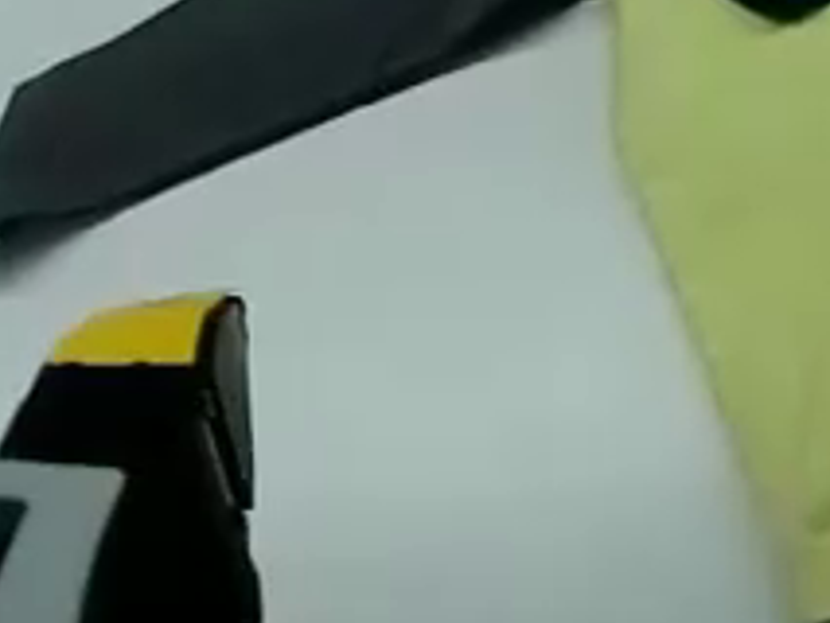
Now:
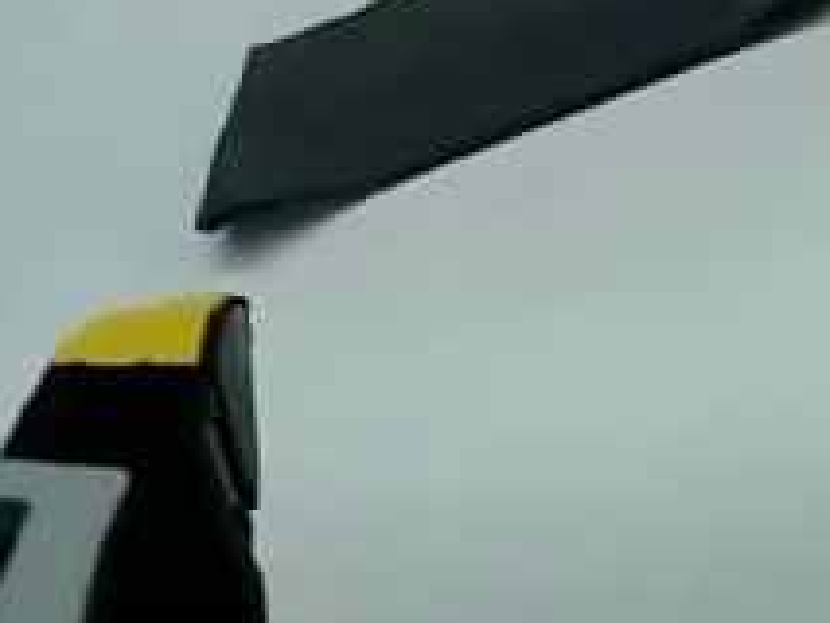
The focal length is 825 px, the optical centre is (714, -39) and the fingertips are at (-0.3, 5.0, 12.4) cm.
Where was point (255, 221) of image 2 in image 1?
[7, 243]
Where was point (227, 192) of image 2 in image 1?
out of view
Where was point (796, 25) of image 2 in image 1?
[506, 45]
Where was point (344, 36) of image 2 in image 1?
[98, 62]
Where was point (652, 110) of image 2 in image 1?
[368, 132]
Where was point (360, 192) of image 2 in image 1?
[96, 214]
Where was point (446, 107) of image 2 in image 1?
[171, 130]
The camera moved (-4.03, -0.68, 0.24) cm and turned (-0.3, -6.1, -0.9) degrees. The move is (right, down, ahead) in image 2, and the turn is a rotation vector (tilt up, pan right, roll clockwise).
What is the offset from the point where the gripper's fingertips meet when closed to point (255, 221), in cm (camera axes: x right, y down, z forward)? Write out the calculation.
Match in image 1: (7, 243)
Lens distortion: too large to triangulate
Depth by eye ≈ 25.0 cm
Right of the camera ≈ -16.3 cm
Down from the camera ≈ 9.3 cm
From the fingertips = (right, down, depth) - fingertips = (-16.3, 9.3, 25.0) - (-0.3, 5.0, 12.4) = (-16.0, 4.3, 12.6) cm
Would closing now pinch that exact spot? no
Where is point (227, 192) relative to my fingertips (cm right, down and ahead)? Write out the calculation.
Match in image 1: out of view, so can't triangulate
Depth by eye ≈ 25.2 cm
Right of the camera ≈ -17.6 cm
Down from the camera ≈ 8.4 cm
From the fingertips = (right, down, depth) - fingertips = (-17.6, 8.4, 25.2) - (-0.3, 5.0, 12.4) = (-17.3, 3.4, 12.8) cm
Would closing now pinch that exact spot? no
